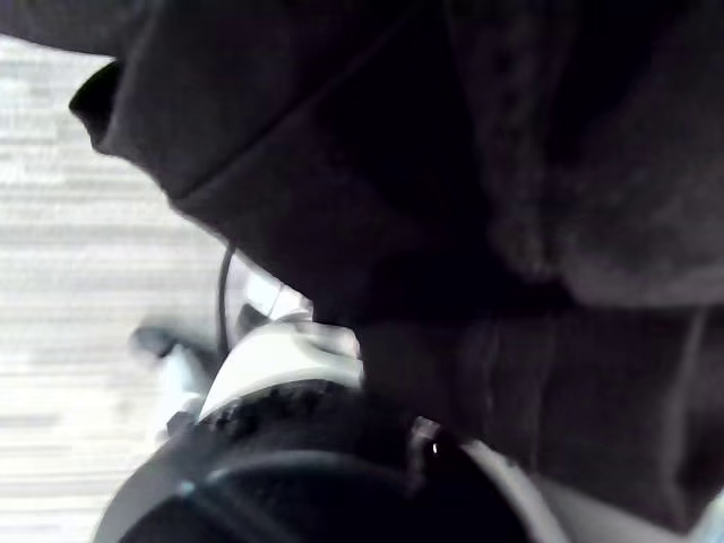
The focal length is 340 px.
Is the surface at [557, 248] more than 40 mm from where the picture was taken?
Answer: Yes
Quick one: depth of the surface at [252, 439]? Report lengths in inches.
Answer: Approx. 4.5 in
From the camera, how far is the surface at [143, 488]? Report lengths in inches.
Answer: Approx. 4.2 in
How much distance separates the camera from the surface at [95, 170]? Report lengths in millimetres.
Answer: Approx. 556 mm
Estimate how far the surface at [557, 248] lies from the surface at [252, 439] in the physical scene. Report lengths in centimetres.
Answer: Approx. 10.7 cm
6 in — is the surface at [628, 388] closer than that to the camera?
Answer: Yes
